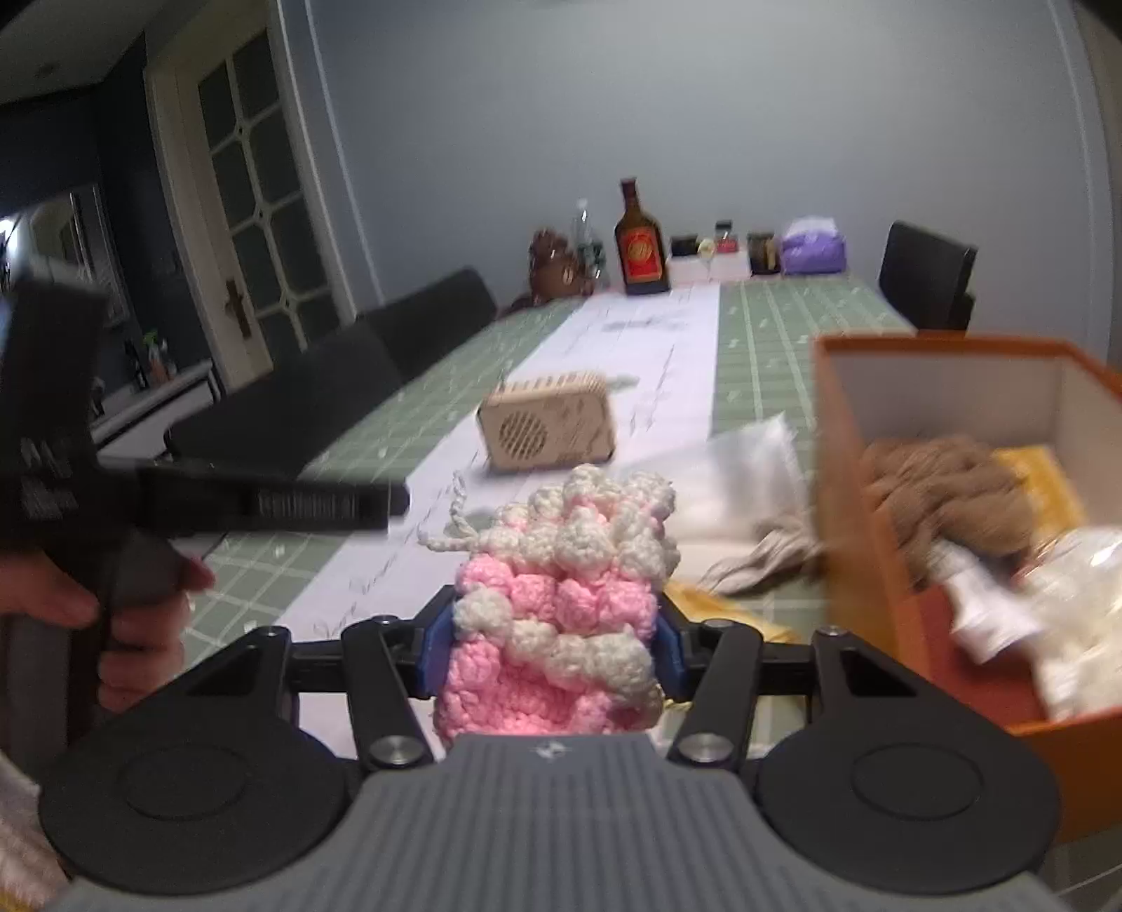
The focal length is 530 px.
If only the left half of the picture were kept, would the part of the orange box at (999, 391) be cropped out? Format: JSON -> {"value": "yes"}
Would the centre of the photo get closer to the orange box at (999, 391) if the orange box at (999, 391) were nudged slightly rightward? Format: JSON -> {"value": "no"}
